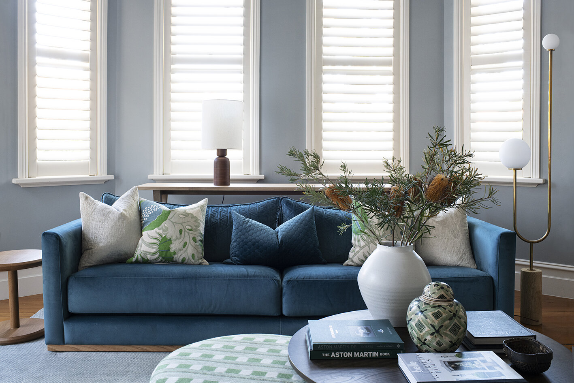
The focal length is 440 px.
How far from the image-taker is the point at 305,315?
230 centimetres

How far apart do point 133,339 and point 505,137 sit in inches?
123

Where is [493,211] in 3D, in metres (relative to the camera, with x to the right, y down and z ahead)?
(1.70, 0.17, 3.66)

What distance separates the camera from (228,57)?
3809 millimetres

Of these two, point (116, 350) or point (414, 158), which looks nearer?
point (116, 350)

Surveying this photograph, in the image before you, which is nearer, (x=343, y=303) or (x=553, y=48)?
(x=343, y=303)

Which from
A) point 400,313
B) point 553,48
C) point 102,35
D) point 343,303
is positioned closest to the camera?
point 400,313

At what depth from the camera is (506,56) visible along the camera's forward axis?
3.57 m

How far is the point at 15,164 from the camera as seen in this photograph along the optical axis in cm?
339

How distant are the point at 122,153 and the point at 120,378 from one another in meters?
2.23

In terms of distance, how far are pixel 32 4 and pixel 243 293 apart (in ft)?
9.32

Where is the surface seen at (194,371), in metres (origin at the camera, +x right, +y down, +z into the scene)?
(-0.29, 0.56, 1.37)

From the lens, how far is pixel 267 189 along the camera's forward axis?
11.0 feet

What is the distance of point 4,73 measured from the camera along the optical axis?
3.30 m

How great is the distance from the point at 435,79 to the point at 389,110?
482 mm

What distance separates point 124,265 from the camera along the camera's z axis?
2418 millimetres

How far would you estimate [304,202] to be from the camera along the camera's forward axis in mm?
3211

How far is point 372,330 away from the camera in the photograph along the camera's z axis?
135 cm

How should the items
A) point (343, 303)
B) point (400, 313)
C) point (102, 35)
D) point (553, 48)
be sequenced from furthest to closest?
point (102, 35) > point (553, 48) > point (343, 303) > point (400, 313)

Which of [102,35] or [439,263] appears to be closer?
[439,263]

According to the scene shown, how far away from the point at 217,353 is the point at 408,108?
2966mm

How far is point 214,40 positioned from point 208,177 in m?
1.17

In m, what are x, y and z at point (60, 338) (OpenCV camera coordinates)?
(-1.17, 0.76, 2.29)
